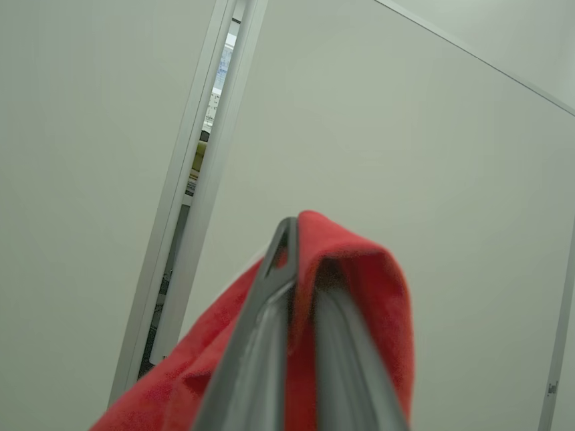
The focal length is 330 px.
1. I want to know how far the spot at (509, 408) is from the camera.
844 mm
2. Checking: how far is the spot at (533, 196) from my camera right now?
855 mm
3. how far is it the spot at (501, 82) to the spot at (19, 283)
1060 mm
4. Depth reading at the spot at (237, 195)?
560 mm
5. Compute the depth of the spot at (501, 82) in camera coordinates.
791 mm
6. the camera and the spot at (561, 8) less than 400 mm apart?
No
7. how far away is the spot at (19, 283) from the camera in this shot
449 mm
